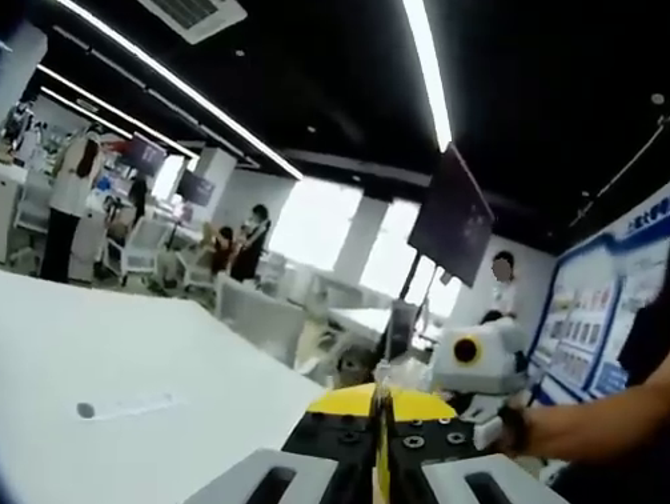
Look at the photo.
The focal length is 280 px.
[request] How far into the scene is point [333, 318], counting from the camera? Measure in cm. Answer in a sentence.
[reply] In camera coordinates, point [333, 318] has a depth of 232.0 centimetres.
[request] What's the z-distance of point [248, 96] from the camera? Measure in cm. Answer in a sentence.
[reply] The estimated depth of point [248, 96] from the camera is 334.0 centimetres.
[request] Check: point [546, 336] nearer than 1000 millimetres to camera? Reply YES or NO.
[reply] NO.
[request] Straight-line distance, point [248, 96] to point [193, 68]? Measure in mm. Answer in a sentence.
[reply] The real-world distance between point [248, 96] and point [193, 68] is approximately 926 millimetres.
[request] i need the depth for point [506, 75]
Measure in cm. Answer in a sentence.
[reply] From the viewpoint of this photo, point [506, 75] is 150.4 centimetres away.
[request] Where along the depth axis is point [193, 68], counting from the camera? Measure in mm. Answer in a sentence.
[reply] Point [193, 68] appears at a camera distance of 2759 millimetres.
